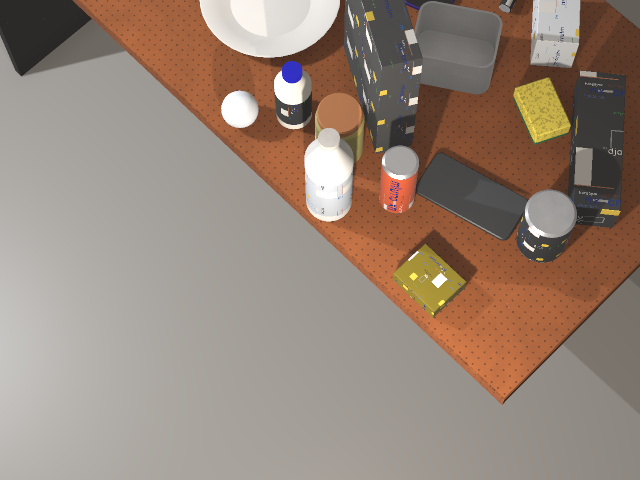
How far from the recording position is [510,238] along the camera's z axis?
7.003 feet

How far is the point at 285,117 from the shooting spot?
2171 millimetres

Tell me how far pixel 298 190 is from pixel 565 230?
41.0 centimetres

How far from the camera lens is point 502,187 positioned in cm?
215.6

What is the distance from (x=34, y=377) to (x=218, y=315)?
1.245ft

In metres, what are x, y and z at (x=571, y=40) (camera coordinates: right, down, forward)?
(0.380, -0.302, 2.167)

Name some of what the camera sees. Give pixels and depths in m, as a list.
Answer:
- box (597, 147): 2.116 m
- sponge (541, 110): 2.176 m

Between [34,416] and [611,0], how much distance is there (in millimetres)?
1504

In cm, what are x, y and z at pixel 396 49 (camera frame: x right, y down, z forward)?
(10.4, -25.8, 193.8)

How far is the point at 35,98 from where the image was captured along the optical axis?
3031 mm

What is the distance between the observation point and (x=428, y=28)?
7.401 ft

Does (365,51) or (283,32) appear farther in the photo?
(283,32)

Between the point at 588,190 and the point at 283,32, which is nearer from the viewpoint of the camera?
the point at 588,190

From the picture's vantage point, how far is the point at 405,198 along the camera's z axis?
209.8 centimetres

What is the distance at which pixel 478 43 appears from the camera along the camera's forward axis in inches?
88.63

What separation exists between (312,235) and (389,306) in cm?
21.7

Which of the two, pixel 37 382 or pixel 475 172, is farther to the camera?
pixel 37 382

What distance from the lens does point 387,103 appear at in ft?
6.672
